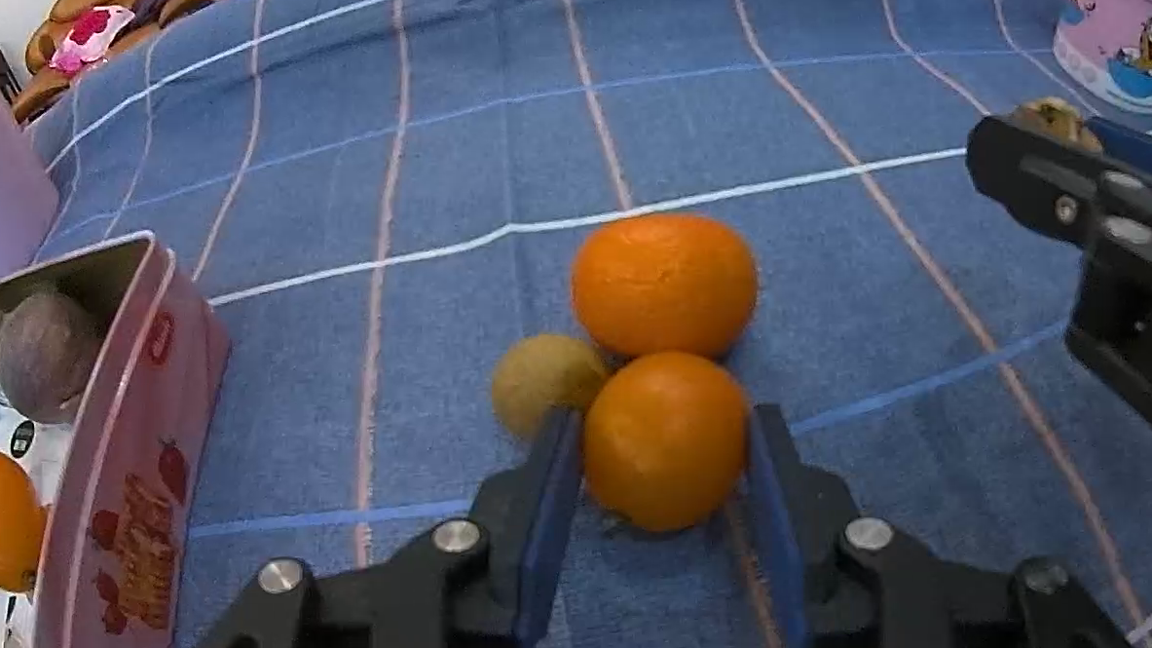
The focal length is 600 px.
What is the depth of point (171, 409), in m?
0.127
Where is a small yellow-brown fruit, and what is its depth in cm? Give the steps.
Position in the image: (543, 381)
Opposite edges: (492, 405), (602, 352)
Apparent span = √((602 - 492)² + (405 - 352)²) = 122 px
True span ≈ 2.9 cm
Depth = focal length · true span / apparent span = 600 · 2.9 / 122 = 14.3 cm
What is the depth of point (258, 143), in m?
0.250
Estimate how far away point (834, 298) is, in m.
0.174
